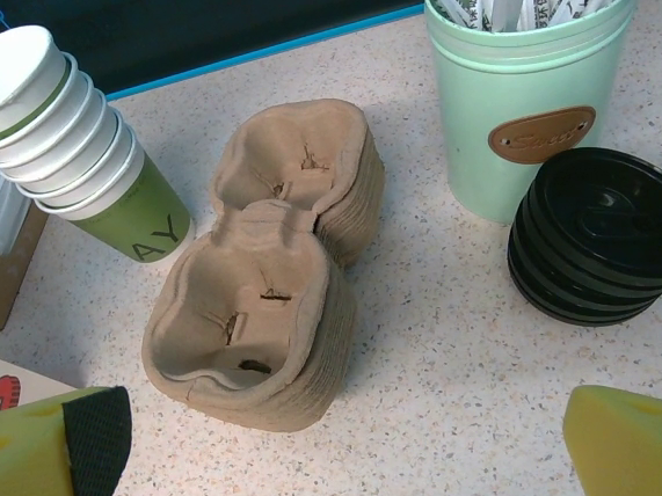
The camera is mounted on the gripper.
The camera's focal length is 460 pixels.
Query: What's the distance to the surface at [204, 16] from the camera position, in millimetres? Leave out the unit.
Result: 542
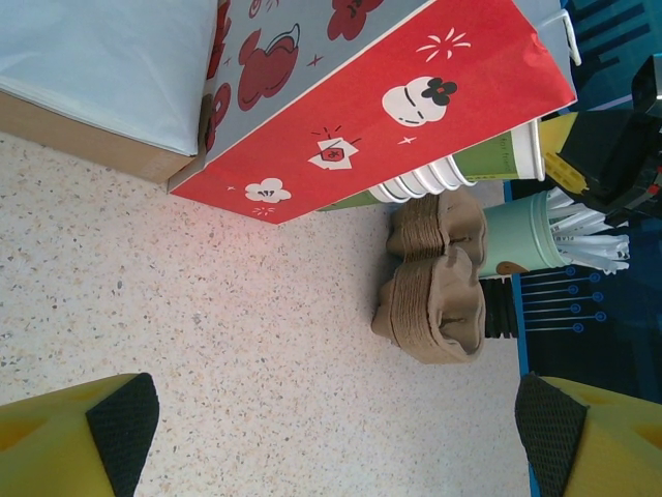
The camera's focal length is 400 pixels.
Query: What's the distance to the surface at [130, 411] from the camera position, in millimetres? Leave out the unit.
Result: 82
